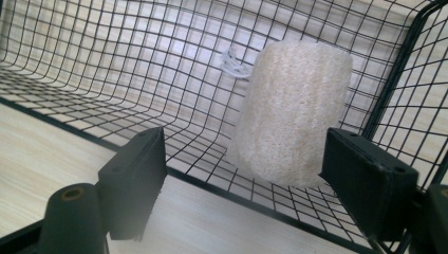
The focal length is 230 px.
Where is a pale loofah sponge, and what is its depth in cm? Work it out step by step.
Pixel: (293, 108)
Opposite edges: (271, 181), (308, 42)
Size in pixels = sqrt((308 - 271)**2 + (181 - 42)**2) = 144 px
True size ~ 7.7 cm
Depth = focal length * true size / size in pixels = 230 * 7.7 / 144 = 12.3 cm
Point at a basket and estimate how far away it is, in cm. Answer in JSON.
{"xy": [111, 71], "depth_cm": 21.4}
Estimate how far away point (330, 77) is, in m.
0.122
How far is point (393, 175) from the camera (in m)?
0.061
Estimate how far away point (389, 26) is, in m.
0.164
